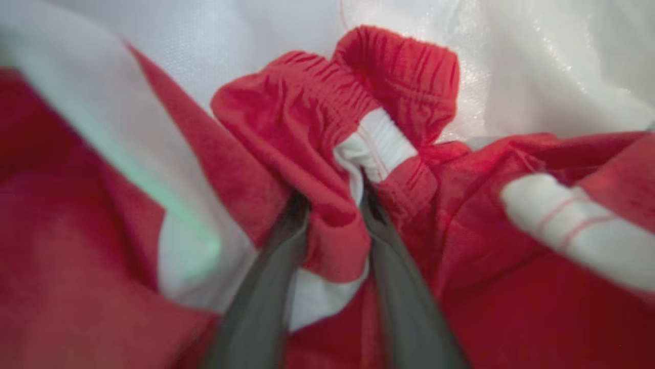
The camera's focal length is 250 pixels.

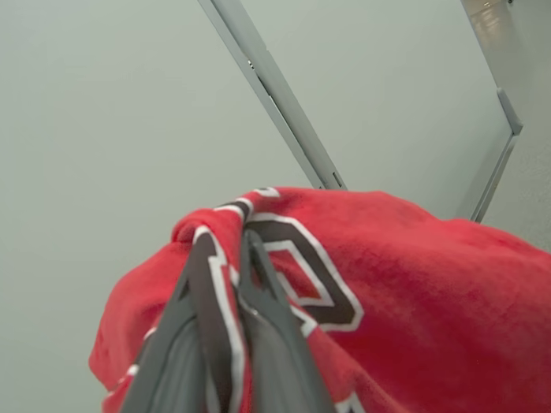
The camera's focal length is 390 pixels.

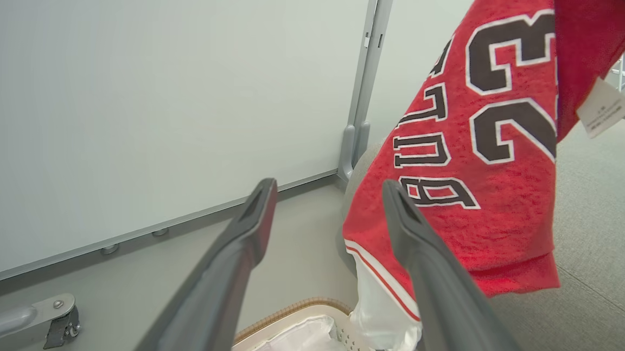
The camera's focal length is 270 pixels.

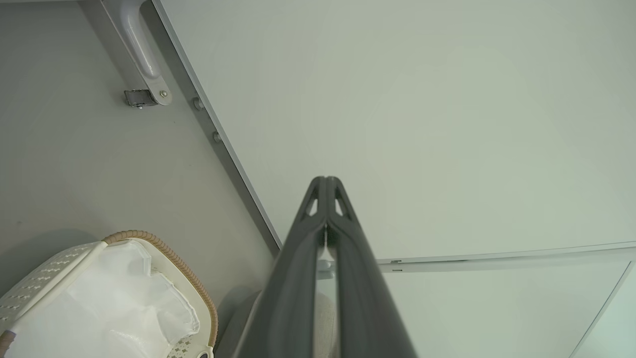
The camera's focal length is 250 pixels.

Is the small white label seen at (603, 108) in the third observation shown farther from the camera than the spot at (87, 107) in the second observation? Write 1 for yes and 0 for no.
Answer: 0
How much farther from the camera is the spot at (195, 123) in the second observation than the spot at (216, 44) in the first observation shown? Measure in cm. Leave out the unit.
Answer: 50.7
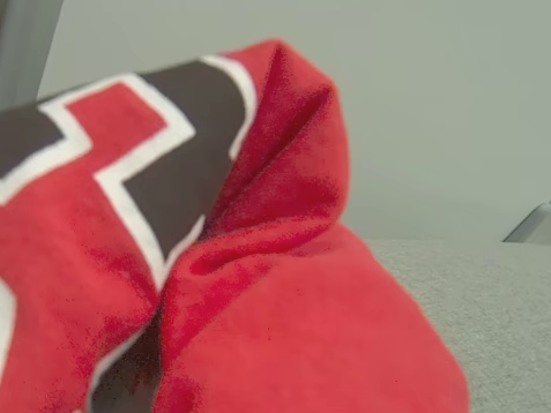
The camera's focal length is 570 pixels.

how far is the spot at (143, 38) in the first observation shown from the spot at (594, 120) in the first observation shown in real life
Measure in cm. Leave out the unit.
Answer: 17.7
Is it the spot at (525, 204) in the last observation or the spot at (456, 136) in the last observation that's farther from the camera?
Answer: spot at (525, 204) in the last observation
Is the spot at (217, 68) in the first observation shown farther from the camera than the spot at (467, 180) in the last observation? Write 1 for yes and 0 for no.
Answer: 0
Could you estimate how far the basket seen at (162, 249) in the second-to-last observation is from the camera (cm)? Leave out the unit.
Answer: 38.3
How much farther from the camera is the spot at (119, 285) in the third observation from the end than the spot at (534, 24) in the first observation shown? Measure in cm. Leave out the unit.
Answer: 47.7
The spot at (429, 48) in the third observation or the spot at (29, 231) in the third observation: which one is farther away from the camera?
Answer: spot at (429, 48) in the third observation
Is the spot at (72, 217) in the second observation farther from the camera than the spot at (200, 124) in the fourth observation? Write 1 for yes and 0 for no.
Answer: 0
